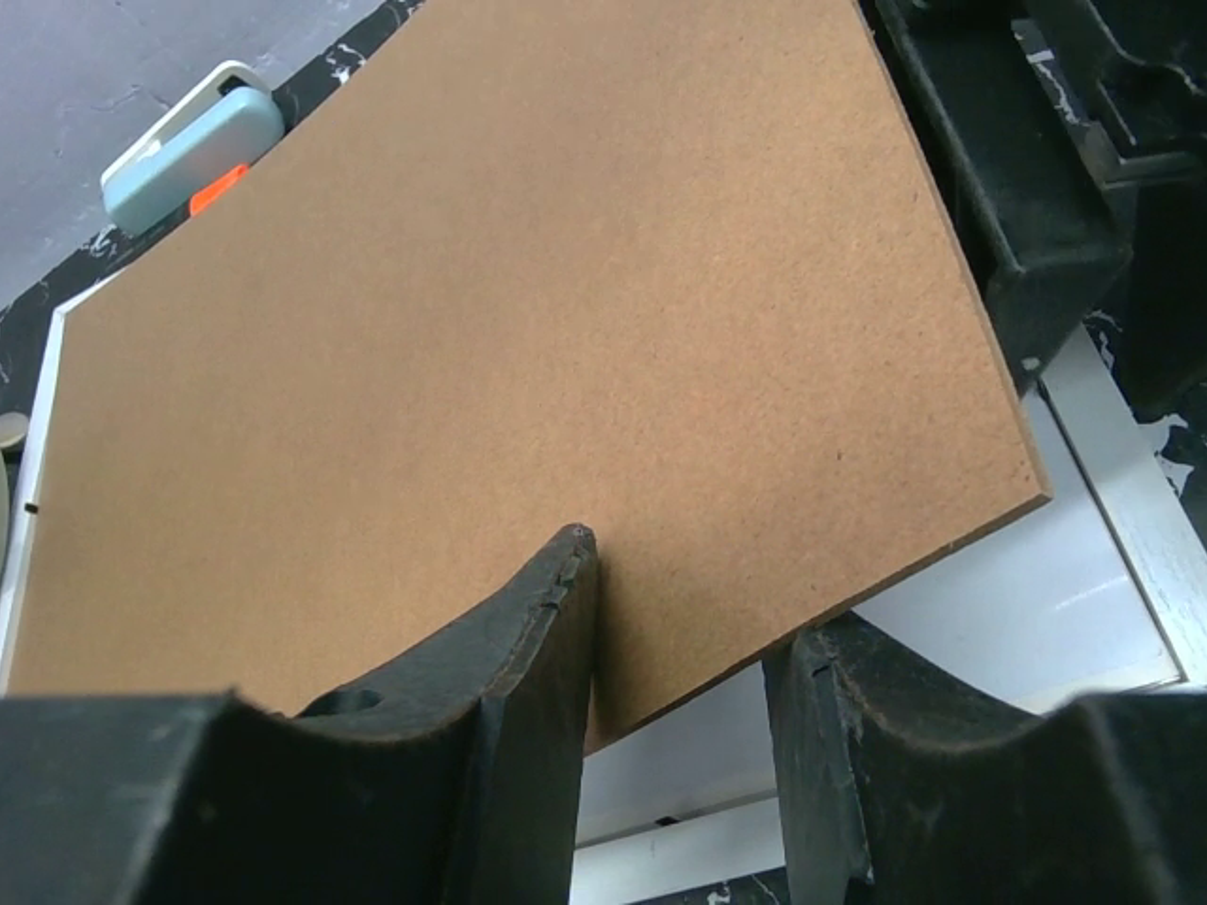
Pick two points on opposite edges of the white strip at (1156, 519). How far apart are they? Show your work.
True size ~ 1.6 cm
Opposite edges: (1117, 541), (1180, 507)
Size in the image = sqrt((1180 - 1117)**2 + (541 - 507)**2) = 72 px
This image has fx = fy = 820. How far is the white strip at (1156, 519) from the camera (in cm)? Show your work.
Depth = focal length * true size / size in the image = 820 * 1.6 / 72 = 18.2 cm
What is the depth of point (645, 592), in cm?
14.3
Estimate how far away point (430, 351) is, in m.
0.216
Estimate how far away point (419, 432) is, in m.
0.207
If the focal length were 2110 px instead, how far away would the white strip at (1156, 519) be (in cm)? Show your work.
Depth = focal length * true size / size in the image = 2110 * 1.6 / 72 = 46.9 cm
